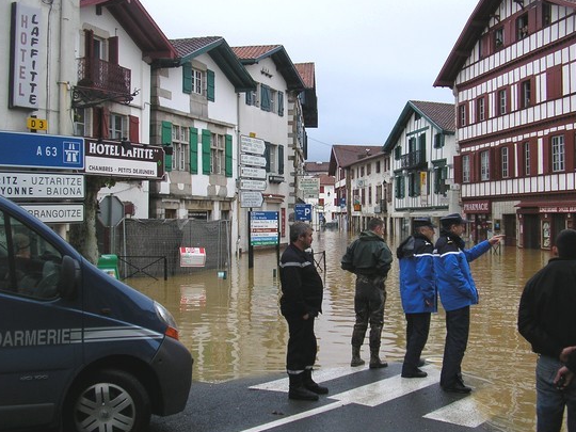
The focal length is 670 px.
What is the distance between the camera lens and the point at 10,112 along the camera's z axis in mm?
13409

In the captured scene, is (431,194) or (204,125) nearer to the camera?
(204,125)

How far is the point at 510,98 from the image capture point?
35987 mm

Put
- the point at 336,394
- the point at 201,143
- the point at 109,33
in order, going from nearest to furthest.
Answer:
the point at 336,394
the point at 109,33
the point at 201,143

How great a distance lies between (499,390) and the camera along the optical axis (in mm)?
7122

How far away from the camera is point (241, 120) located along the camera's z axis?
3148 cm

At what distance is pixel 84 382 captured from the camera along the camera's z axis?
493 cm

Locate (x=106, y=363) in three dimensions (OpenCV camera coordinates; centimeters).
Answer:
(-137, 111, 503)

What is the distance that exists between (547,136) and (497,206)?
20.7ft

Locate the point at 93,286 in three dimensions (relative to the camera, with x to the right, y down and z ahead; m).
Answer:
(-1.45, 0.52, 4.98)

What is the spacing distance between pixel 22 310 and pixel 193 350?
4995 millimetres

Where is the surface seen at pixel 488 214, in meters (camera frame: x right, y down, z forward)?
(11.69, -0.06, 39.03)

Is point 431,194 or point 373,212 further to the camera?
point 373,212

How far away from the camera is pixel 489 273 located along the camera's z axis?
21847mm

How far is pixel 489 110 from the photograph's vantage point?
38238mm

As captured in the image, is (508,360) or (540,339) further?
(508,360)

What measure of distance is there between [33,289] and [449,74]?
40.4 metres

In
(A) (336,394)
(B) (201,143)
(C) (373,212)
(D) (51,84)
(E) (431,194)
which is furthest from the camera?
(C) (373,212)

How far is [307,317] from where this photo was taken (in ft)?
21.2

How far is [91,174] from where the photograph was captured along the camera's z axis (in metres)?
15.4

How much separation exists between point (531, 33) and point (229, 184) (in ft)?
55.6

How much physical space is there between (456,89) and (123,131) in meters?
25.4

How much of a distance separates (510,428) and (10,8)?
39.9 ft
